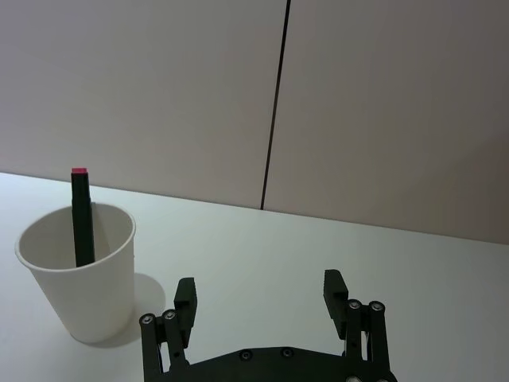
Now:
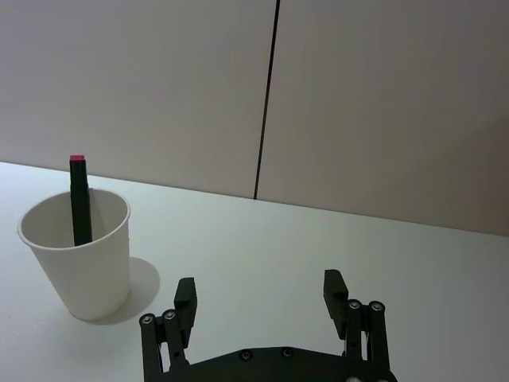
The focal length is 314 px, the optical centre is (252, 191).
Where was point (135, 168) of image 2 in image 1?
[138, 178]
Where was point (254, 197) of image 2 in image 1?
[261, 207]
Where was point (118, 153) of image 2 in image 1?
[120, 163]
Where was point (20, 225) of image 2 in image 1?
[18, 245]
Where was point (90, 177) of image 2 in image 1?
[92, 188]
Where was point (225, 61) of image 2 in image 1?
[231, 69]
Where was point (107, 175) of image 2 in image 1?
[110, 186]
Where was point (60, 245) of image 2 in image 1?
[61, 266]
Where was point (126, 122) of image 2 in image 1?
[129, 132]
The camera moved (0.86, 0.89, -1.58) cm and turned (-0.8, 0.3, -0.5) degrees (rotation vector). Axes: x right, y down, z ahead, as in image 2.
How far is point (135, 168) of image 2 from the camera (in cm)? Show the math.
In image 1: (138, 178)
Lens distortion: small
Corrected for the turn = (138, 178) rotated by (0.8, -0.3, 0.5) degrees = (136, 173)
Parallax in y = 173 - 168 = 5 px, too small to triangulate
Estimated depth ~ 52.4 cm
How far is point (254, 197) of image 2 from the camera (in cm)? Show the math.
In image 1: (261, 207)
Lens distortion: small
Corrected for the turn = (261, 207) rotated by (0.8, -0.3, 0.5) degrees = (259, 203)
Parallax in y = 203 - 197 = 6 px, too small to triangulate
Estimated depth ~ 52.3 cm
